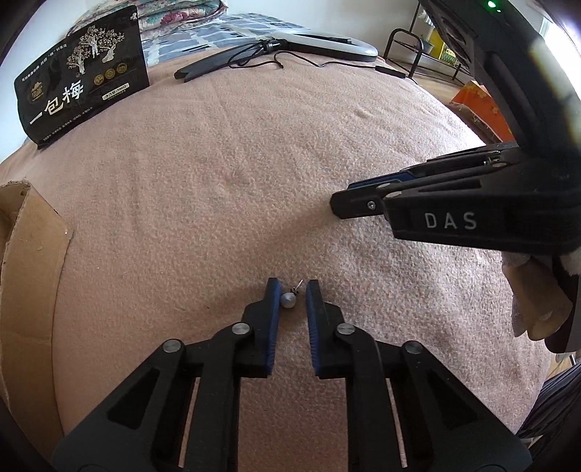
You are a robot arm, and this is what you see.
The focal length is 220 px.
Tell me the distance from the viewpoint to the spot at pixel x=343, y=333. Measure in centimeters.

7.5 centimeters.

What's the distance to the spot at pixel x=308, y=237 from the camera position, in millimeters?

140 millimeters.

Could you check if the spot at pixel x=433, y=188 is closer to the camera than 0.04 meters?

No.

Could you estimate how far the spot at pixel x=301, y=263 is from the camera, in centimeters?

13.1 centimeters.

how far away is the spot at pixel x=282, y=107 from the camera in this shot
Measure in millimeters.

214 millimeters.

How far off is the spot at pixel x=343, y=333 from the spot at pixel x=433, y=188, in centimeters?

6.4 centimeters.

